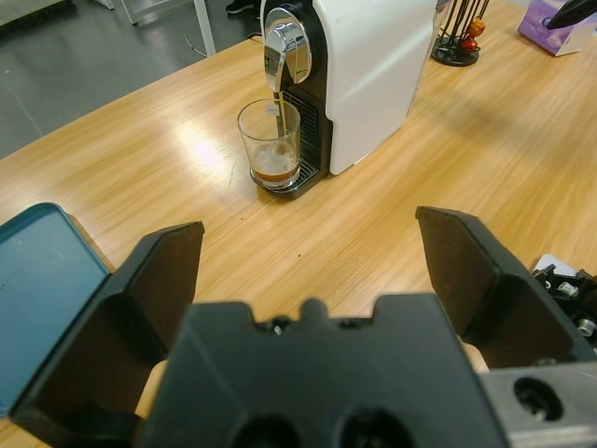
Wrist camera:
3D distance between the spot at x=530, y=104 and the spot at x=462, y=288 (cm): 61.2
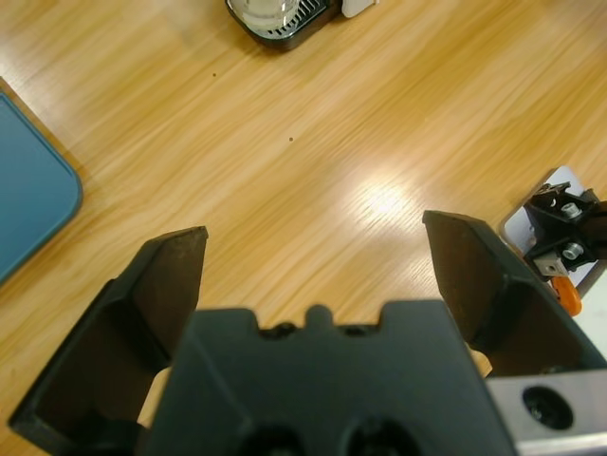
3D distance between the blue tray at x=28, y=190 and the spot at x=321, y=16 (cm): 32.3
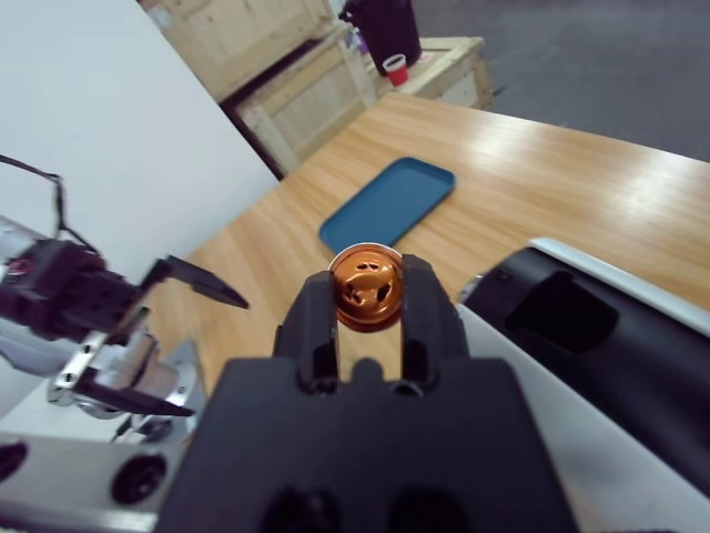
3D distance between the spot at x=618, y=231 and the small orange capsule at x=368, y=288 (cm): 41.0
